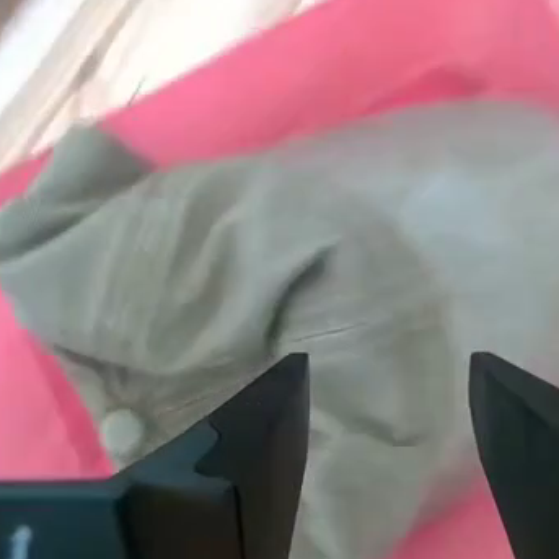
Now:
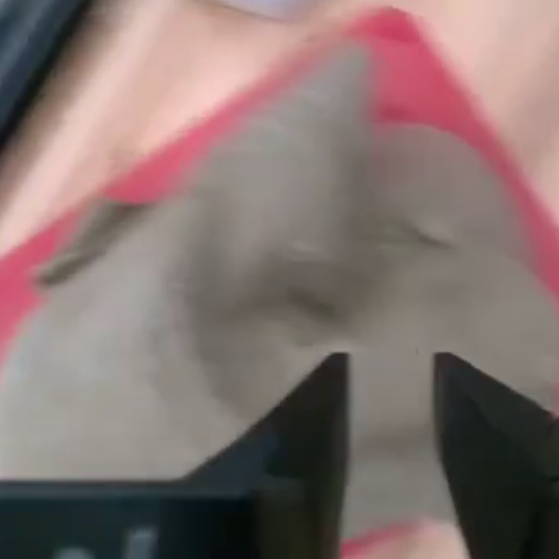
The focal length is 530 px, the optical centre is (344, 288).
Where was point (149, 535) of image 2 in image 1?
on the gripper
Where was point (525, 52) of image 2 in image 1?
out of view
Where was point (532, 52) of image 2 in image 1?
out of view
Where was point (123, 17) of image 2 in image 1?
out of view
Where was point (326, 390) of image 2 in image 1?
on the gripper
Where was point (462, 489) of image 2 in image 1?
on the gripper
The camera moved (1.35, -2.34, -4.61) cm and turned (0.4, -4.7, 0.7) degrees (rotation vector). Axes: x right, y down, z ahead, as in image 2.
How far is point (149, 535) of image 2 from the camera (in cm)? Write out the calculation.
In image 1: it moves with the camera, so can't triangulate
Estimated depth ≈ 3.4 cm
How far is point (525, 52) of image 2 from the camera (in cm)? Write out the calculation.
In image 1: out of view, so can't triangulate
Estimated depth ≈ 27.9 cm
